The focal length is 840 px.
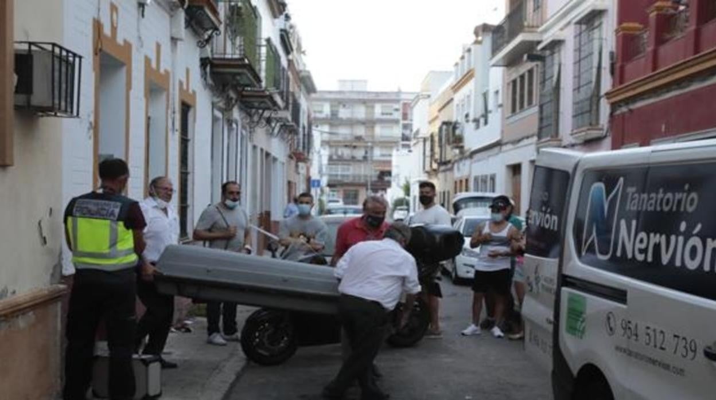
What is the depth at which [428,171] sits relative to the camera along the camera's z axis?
177 feet

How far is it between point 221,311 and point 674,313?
6.95 metres

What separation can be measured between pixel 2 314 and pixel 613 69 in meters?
14.7

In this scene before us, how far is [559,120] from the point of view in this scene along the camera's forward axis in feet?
70.5

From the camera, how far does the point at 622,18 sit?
17.3 metres

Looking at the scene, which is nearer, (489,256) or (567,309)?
(567,309)

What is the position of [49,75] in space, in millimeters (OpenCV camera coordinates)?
(-1990, -804, 5430)

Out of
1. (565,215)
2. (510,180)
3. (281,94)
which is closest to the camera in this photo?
(565,215)

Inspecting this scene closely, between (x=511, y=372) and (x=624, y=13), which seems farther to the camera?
(x=624, y=13)

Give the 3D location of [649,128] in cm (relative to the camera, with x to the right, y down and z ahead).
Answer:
(522, -128, 1509)

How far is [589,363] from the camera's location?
4625 mm

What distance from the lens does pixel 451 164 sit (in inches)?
1694

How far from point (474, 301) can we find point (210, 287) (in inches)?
172

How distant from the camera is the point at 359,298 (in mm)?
6301

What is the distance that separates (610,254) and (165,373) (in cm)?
438

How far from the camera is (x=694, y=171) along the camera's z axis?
12.6ft

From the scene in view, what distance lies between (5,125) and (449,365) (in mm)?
4888

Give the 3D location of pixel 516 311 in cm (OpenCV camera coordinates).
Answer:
(193, 136, 1027)

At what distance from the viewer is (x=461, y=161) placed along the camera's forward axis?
39594mm

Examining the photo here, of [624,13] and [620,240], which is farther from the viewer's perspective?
[624,13]

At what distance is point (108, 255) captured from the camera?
571cm

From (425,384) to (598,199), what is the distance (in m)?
3.21

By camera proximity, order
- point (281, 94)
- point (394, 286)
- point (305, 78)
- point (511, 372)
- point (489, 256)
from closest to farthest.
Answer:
point (394, 286), point (511, 372), point (489, 256), point (281, 94), point (305, 78)
